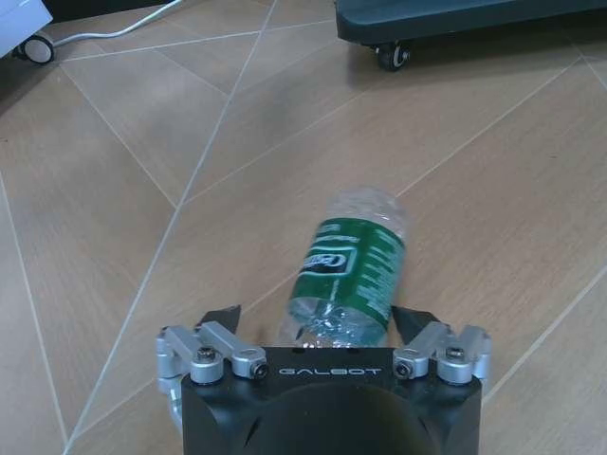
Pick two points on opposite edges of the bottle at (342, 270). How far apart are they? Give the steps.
Real size ≈ 5.5 cm
Edges: (304, 262), (398, 282)
Size in pixels = sqrt((398 - 304)^2 + (282 - 262)^2) = 96 px
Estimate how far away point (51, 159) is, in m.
0.45
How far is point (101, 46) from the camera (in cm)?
69.6
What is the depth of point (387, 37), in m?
0.36
